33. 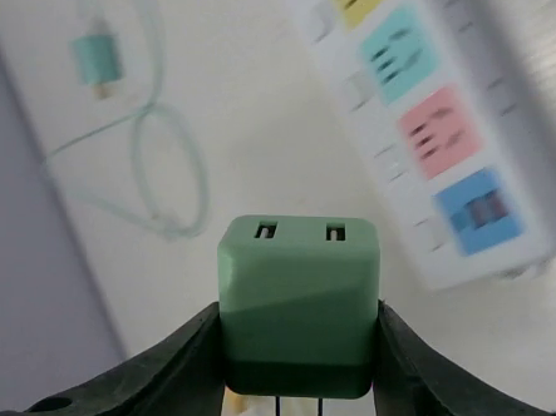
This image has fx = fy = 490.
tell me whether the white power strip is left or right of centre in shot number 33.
right
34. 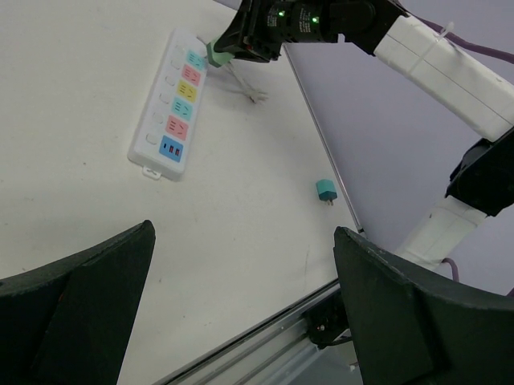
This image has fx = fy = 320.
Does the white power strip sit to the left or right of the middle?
left
